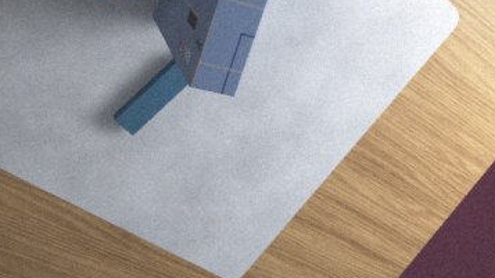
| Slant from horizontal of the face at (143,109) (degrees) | 0 |
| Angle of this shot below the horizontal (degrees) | 59 |
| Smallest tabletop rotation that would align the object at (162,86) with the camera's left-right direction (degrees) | 40 |
